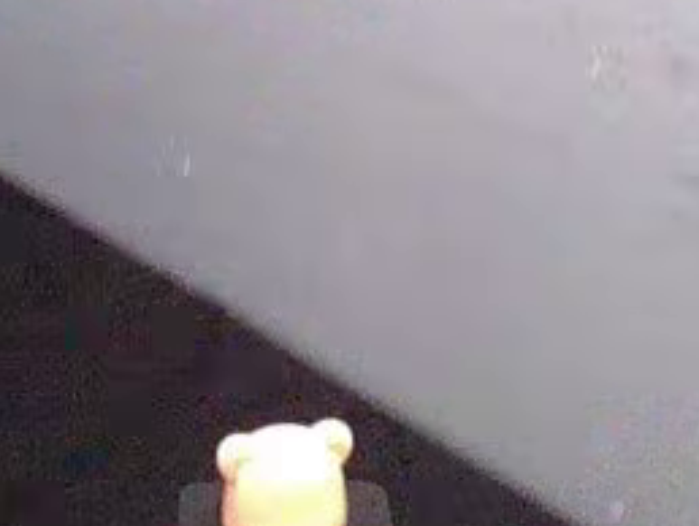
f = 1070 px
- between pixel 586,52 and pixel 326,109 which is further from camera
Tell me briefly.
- Pixel 326,109 lies farther out.
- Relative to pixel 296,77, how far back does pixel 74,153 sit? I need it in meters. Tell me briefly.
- Pixel 74,153 is 0.153 meters farther back.
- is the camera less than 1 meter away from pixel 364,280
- yes
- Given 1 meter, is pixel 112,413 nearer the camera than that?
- yes
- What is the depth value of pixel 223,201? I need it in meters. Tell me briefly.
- Close to 0.616 meters.
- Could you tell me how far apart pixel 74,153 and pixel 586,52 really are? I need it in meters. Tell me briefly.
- About 0.383 meters apart.
